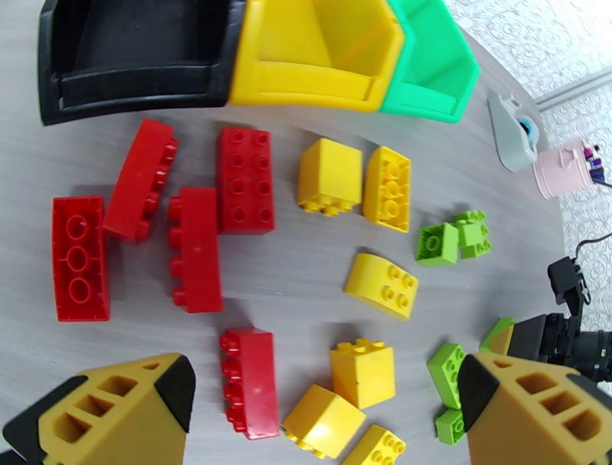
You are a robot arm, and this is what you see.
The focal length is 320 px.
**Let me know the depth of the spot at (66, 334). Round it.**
The camera is 0.13 m from the spot at (66, 334).

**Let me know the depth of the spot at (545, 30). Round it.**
The camera is 0.42 m from the spot at (545, 30).

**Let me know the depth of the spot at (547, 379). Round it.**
The camera is 0.06 m from the spot at (547, 379).

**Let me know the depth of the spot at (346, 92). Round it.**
The camera is 0.22 m from the spot at (346, 92).

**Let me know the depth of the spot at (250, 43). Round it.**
The camera is 0.16 m from the spot at (250, 43).

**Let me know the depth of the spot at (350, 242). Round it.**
The camera is 0.24 m from the spot at (350, 242).

